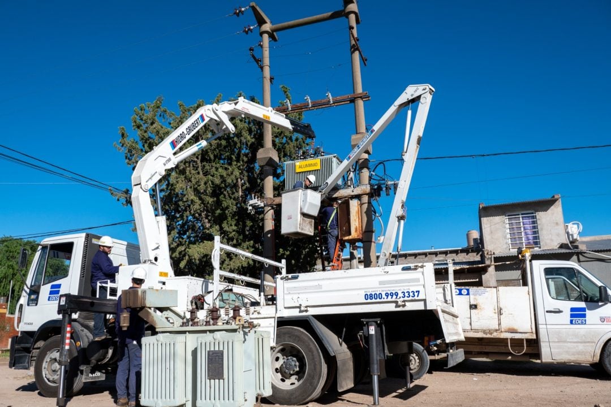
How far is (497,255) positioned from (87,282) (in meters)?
19.7

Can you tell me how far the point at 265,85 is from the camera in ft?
49.7

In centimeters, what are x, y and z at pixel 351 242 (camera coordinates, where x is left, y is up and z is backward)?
(-111, -94, -1180)

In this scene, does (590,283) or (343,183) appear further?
(343,183)

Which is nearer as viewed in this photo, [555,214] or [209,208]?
[209,208]

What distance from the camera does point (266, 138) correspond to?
14516mm

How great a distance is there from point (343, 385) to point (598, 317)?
5387 mm

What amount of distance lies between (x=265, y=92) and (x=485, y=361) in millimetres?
9902

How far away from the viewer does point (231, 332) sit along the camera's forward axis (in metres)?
5.92

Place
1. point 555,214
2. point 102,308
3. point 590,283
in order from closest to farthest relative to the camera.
point 102,308 → point 590,283 → point 555,214

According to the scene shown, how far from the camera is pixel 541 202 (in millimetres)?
24453

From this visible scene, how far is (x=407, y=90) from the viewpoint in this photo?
33.2 ft

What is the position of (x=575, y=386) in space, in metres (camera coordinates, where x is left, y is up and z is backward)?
(-4.60, -3.13, -8.30)

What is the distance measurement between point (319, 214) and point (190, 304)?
4.73m

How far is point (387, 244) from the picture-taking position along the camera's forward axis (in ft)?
29.1

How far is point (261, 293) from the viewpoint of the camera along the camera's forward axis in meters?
8.11

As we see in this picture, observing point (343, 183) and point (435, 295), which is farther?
point (343, 183)

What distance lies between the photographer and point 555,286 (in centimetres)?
964

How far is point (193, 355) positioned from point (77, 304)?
7.71 feet

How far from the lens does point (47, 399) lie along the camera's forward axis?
8.36 m

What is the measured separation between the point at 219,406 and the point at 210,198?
10424 mm

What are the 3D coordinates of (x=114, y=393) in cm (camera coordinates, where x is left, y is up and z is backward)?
(346, -344, -880)

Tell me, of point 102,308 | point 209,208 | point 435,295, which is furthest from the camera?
point 209,208
